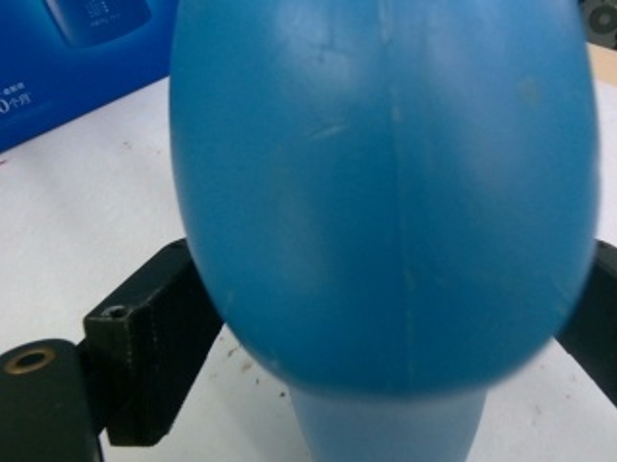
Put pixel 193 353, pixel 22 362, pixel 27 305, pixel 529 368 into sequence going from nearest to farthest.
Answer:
pixel 22 362 < pixel 193 353 < pixel 529 368 < pixel 27 305

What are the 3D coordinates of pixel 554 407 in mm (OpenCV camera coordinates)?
(98, 71, 158)

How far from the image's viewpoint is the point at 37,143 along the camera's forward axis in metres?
0.332

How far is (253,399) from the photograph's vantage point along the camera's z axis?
0.591 feet

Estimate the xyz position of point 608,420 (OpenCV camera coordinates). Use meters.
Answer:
(0.117, 0.074, 0.152)

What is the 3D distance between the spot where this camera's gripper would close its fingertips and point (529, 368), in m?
0.108

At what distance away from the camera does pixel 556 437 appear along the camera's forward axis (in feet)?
0.497

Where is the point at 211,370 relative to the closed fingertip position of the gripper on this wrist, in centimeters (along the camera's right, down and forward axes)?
(-6.2, 5.4, 8.1)

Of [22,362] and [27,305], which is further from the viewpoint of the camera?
[27,305]

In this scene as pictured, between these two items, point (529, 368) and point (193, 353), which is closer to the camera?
point (193, 353)

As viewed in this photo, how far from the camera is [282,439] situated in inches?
6.60

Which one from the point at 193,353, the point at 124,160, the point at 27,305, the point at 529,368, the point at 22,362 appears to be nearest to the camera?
the point at 22,362

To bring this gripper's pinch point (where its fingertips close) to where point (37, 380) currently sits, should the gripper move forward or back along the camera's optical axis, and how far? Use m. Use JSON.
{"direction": "back", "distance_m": 0.050}

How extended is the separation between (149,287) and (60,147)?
0.302 meters

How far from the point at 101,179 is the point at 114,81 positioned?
10.4cm

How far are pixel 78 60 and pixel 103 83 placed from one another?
24 millimetres

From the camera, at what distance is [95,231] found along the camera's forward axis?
0.261 m

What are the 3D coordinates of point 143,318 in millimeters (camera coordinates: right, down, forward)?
(-27, 14, 70)

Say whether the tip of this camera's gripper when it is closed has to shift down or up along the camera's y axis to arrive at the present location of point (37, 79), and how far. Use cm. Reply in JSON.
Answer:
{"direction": "up", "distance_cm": 11.8}

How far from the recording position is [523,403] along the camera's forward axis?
0.529 ft

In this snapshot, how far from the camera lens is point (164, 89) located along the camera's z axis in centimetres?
36.1

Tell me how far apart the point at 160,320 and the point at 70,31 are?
0.319 metres

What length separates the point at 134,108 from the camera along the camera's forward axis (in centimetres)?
34.8

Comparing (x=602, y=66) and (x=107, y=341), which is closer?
(x=107, y=341)

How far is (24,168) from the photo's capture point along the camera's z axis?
313 millimetres
